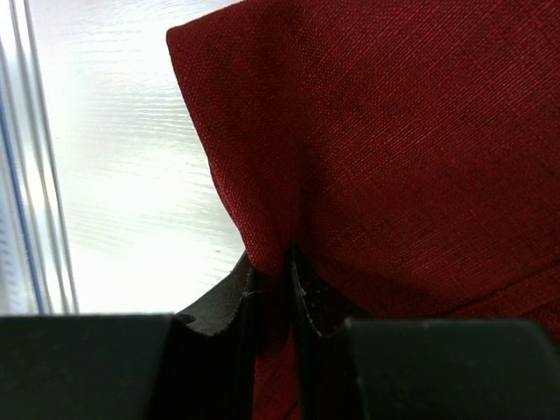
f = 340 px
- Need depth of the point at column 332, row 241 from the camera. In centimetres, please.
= 13.2
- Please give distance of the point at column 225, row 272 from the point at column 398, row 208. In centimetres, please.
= 9.7
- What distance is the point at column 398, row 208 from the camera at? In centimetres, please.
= 11.8
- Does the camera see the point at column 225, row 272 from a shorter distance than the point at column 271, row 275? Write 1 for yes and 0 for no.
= 0
